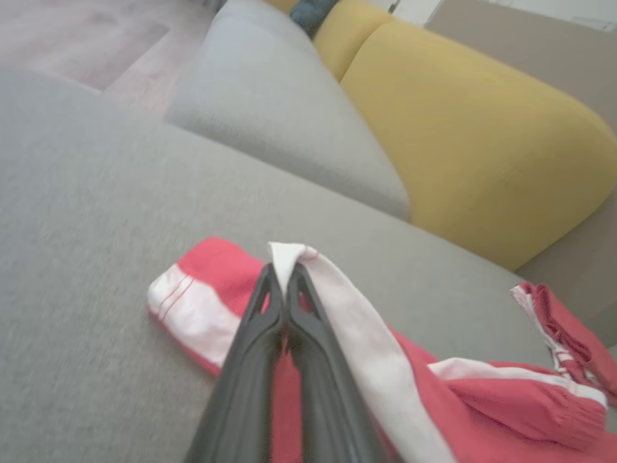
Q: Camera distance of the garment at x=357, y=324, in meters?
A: 0.110 m
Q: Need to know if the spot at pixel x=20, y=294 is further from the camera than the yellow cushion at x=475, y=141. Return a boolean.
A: false
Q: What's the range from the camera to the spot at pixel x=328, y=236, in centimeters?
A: 34.4 cm
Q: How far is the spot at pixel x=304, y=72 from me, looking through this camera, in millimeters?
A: 1016 mm
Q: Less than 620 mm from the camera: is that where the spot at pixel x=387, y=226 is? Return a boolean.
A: true
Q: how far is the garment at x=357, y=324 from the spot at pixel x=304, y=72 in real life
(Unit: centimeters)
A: 105.2 cm
